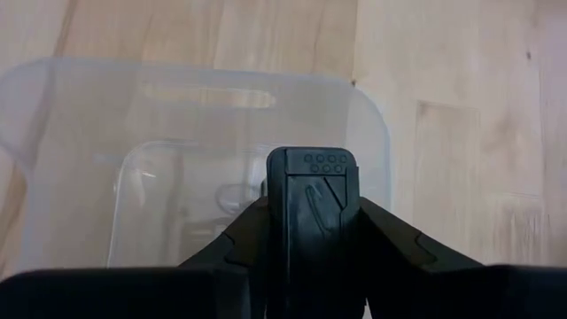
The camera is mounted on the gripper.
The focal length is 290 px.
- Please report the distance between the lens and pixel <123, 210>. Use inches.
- 6.6 inches
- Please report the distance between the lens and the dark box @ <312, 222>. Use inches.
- 3.5 inches
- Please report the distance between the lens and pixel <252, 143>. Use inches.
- 7.2 inches
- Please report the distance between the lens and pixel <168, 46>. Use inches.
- 7.4 inches
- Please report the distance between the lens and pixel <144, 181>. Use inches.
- 6.8 inches
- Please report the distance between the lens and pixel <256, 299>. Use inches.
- 2.7 inches
